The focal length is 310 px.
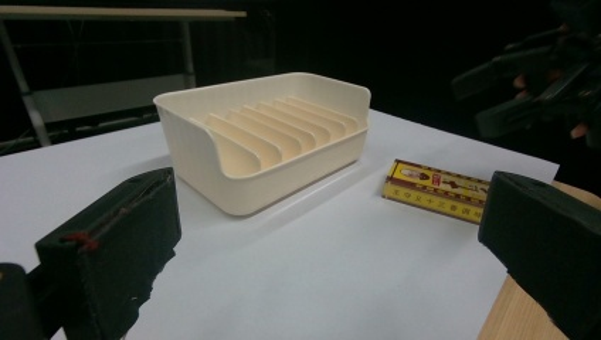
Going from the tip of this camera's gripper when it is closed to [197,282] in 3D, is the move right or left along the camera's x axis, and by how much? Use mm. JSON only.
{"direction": "left", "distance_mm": 86}

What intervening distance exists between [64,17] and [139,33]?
2.585 feet

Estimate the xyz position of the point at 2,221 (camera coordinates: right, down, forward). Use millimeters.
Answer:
(-267, 46, 274)

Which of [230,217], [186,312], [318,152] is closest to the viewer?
[186,312]

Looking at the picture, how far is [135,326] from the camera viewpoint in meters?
0.196

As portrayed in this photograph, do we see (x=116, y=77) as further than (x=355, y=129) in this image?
Yes

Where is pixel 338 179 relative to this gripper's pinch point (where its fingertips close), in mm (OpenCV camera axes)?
(36, 3, 261)

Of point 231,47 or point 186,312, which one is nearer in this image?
point 186,312

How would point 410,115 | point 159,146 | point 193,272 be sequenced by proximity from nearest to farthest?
1. point 193,272
2. point 159,146
3. point 410,115

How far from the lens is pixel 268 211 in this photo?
1.016ft

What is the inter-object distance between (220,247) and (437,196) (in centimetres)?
21.9

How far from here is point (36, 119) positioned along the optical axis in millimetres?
1356

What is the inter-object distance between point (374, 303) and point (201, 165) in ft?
0.616

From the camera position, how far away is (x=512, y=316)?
8.63 inches

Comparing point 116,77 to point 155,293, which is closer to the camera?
point 155,293

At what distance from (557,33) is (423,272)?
0.821 ft

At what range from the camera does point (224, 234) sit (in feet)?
0.908

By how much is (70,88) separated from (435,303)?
5.831 feet

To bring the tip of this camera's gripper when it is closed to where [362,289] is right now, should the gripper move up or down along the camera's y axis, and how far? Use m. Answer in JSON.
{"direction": "down", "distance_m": 0.083}

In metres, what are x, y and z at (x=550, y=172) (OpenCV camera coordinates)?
(0.352, 0.002, 0.430)

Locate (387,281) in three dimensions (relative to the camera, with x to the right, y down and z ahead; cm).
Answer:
(6.8, 8.7, 24.1)

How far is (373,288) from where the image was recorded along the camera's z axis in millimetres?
235

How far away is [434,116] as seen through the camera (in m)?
1.070

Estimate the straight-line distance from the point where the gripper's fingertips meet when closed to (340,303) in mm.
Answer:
140

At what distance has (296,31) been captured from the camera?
1.443m

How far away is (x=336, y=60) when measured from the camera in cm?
132.6

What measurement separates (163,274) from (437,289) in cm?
21.1
